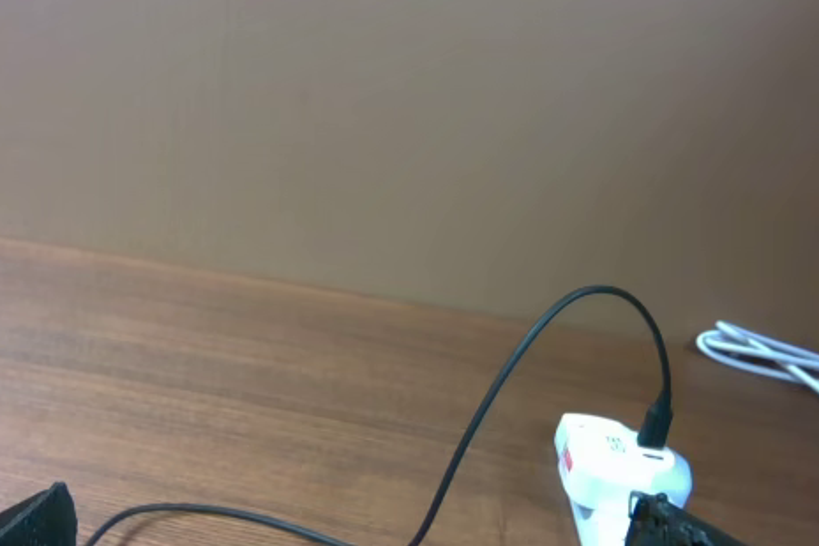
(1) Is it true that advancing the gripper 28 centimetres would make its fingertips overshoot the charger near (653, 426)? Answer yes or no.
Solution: Yes.
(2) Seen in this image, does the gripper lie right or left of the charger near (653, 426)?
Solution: left
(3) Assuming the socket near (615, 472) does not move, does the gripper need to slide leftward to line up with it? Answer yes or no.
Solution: No.
